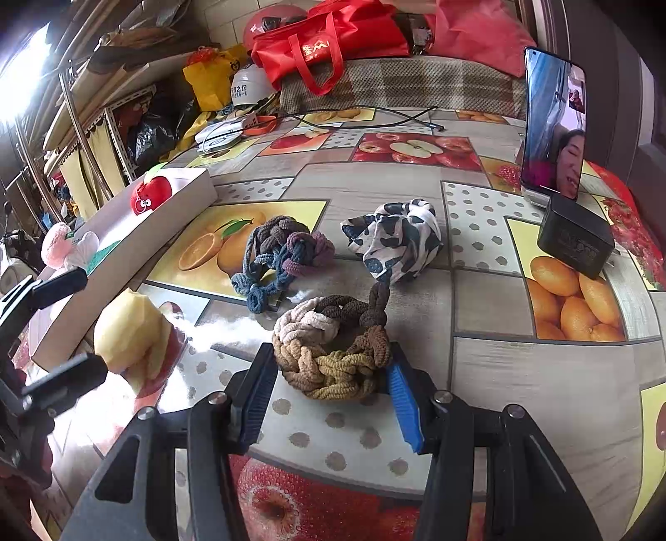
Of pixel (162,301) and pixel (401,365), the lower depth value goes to pixel (401,365).
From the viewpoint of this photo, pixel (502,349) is 11.2 cm away.
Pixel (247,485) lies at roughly 8.8 cm from the camera.
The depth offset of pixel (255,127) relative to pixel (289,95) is -9.9 cm.
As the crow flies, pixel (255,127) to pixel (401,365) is 55.4 cm.
